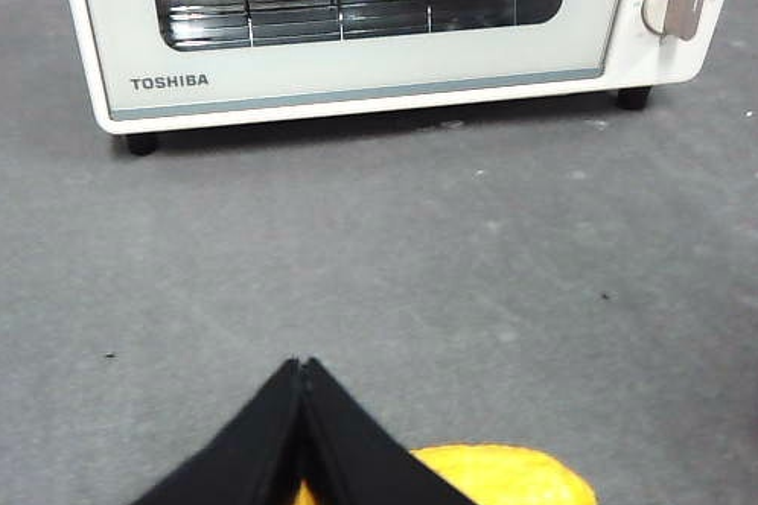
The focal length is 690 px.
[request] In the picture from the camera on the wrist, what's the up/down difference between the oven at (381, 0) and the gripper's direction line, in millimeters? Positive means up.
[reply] +63
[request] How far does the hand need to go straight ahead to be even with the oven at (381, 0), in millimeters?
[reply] 294
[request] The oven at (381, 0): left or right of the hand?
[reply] right
